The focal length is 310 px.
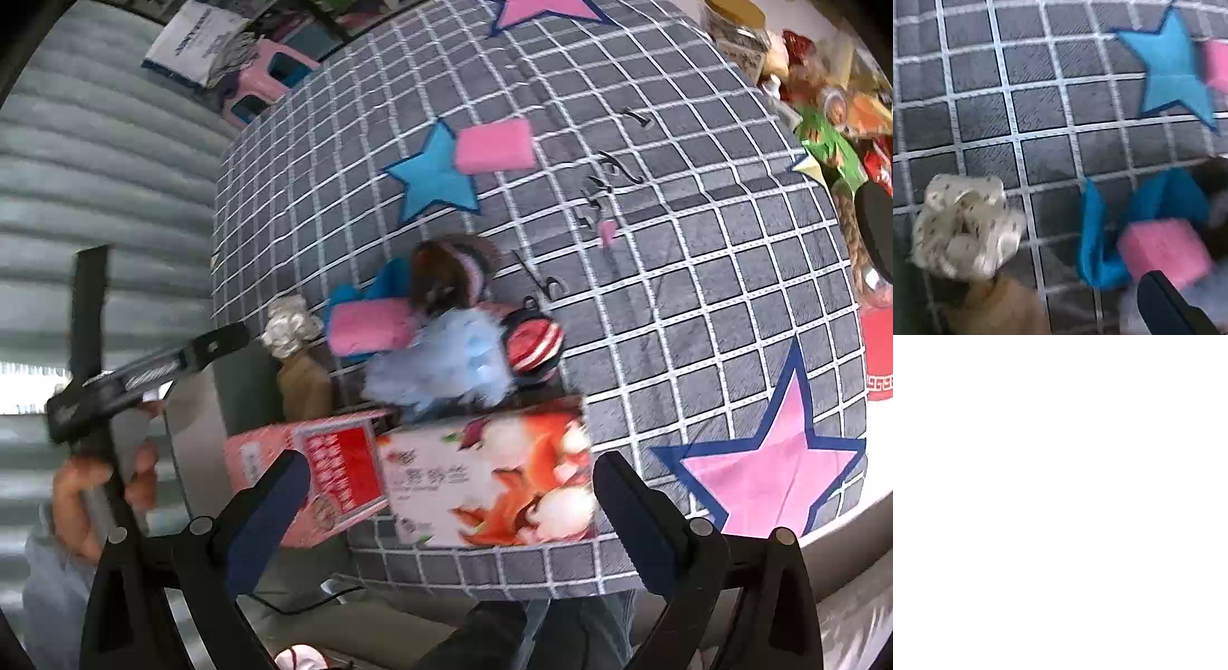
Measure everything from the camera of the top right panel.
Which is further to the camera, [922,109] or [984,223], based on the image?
[922,109]

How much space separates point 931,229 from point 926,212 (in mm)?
12

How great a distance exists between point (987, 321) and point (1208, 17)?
1.089 feet

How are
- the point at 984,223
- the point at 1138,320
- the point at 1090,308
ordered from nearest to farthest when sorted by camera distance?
the point at 984,223, the point at 1138,320, the point at 1090,308

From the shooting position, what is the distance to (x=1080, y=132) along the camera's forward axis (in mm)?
229

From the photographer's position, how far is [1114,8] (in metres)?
0.247

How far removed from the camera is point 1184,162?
0.802 ft

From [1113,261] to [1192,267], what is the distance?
5.4 centimetres

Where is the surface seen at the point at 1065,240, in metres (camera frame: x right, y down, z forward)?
(0.004, 0.052, 0.219)

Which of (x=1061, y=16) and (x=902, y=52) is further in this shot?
(x=1061, y=16)

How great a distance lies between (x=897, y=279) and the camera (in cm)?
17.3

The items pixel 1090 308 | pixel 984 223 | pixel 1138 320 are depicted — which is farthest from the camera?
pixel 1090 308

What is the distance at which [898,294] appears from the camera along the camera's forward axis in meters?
0.165

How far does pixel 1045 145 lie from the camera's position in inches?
8.77

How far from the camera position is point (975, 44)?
0.724 feet

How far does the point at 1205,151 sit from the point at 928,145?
0.738ft

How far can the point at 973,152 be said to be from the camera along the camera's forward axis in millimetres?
212

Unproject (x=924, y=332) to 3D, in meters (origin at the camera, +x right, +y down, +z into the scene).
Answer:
(-0.091, 0.115, 0.178)

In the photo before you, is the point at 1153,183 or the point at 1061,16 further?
the point at 1061,16

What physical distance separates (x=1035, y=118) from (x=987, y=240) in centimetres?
10.2

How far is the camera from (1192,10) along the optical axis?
265 mm

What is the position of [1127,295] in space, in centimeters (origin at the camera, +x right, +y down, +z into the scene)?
(5.0, 8.9, 20.4)

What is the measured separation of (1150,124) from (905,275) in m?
0.218
